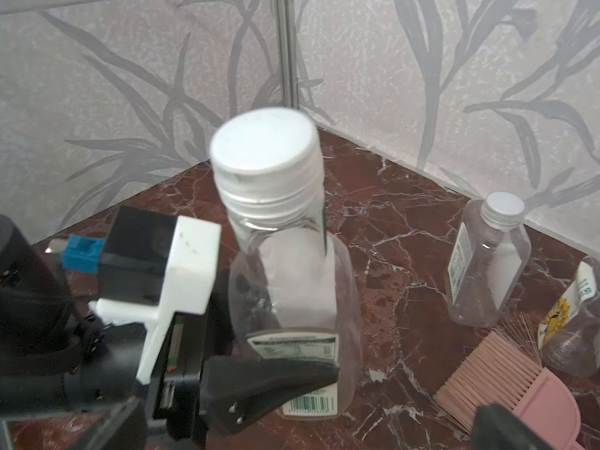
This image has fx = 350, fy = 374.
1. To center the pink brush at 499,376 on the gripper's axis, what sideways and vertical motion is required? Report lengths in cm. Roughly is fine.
22 centimeters to the right / 24 centimeters down
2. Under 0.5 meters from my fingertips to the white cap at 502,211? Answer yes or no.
Yes
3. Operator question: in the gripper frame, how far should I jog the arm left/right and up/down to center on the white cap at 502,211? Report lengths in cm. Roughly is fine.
20 centimeters to the right / 7 centimeters down
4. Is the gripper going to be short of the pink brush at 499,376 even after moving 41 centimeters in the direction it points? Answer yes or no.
No
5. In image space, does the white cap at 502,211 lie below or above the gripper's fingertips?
Above
